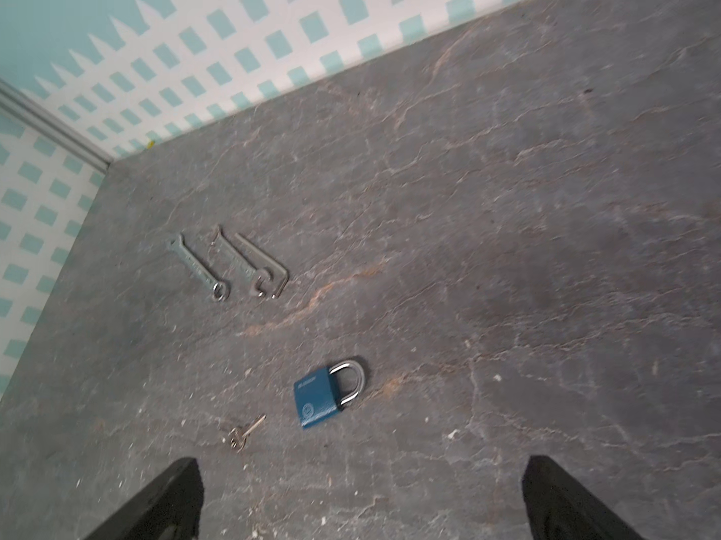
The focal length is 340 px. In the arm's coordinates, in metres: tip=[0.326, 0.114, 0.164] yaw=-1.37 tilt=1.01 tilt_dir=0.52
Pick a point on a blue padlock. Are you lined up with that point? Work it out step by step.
Blue padlock: at (316, 388)
Where the gripper would land, going straight down: (466, 475)
Gap right in the image ~ -0.107 m
Gap up in the image ~ 0.060 m
Image right, in the arm's axes = (cos(yaw), sin(yaw)) = (cos(-1.37), sin(-1.37)) = (0.199, -0.980)
Image up, in the arm's axes = (-sin(yaw), cos(yaw)) = (0.980, 0.199)
Move = gap right * image right + gap up * image up = -0.107 * (0.199, -0.980) + 0.060 * (0.980, 0.199) = (0.038, 0.117) m
New position = tip + move = (0.326, 0.114) + (0.038, 0.117) = (0.364, 0.231) m
Distance to move = sqrt(0.038**2 + 0.117**2) = 0.123 m
Lined up (within 0.02 m)? 0.123 >= 0.02, so no
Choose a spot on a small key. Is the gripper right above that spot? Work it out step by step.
Small key: at (239, 435)
Where the gripper would land, going straight down: (466, 475)
Gap right in the image ~ -0.200 m
Gap up in the image ~ 0.031 m
Image right, in the arm's axes = (cos(yaw), sin(yaw)) = (cos(-1.37), sin(-1.37)) = (0.199, -0.980)
Image up, in the arm's axes = (-sin(yaw), cos(yaw)) = (0.980, 0.199)
Move = gap right * image right + gap up * image up = -0.200 * (0.199, -0.980) + 0.031 * (0.980, 0.199) = (-0.009, 0.202) m
New position = tip + move = (0.326, 0.114) + (-0.009, 0.202) = (0.317, 0.316) m
Distance to move = sqrt((-0.009)**2 + 0.202**2) = 0.202 m
Lined up (within 0.02 m)? 0.202 >= 0.02, so no
